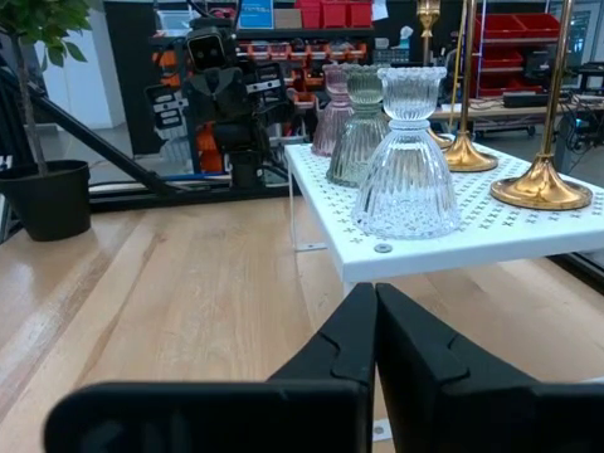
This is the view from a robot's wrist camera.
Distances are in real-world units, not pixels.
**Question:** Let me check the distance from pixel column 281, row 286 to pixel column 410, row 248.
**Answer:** 26 centimeters

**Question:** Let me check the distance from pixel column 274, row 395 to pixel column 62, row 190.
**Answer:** 66 centimeters

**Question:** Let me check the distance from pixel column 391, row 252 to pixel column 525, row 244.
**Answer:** 8 centimeters

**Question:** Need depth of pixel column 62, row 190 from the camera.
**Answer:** 60 centimeters

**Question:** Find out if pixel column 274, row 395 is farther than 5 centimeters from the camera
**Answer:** no

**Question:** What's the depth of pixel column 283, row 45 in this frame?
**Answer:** 220 centimeters

